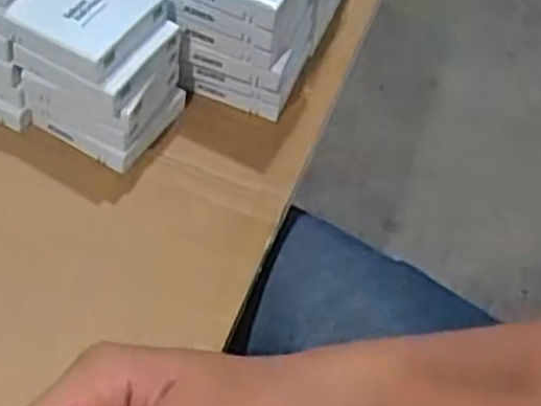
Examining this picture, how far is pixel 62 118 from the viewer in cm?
56.0

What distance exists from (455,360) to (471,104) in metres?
1.445

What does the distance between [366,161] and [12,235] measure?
1.132 meters

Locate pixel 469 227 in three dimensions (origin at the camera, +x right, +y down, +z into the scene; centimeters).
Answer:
(40.7, 4.9, 168.6)

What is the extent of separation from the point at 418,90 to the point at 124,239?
123.2 cm

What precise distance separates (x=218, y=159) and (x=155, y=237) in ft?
0.285

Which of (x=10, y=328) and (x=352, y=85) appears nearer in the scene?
(x=10, y=328)

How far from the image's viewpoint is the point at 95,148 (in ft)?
1.867

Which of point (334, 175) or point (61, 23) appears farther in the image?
point (334, 175)

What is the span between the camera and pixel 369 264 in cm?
56.5

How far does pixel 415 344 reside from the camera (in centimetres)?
34.9

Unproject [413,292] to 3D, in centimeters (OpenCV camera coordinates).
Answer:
(9.4, 5.9, 54.5)

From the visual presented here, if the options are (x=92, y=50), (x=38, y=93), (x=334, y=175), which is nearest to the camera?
(x=92, y=50)

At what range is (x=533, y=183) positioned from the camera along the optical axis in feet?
5.643

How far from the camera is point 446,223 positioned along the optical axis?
168.3 cm

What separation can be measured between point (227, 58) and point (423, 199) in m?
1.148

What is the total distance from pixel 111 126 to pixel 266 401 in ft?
0.987

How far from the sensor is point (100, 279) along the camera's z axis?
53.6 cm

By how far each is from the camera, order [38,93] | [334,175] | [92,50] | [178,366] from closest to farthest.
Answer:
[178,366], [92,50], [38,93], [334,175]

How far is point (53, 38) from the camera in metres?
0.496

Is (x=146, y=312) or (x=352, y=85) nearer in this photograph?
(x=146, y=312)

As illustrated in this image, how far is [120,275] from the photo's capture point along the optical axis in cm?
53.8

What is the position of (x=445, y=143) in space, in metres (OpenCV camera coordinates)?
(0.362, -0.124, 1.694)
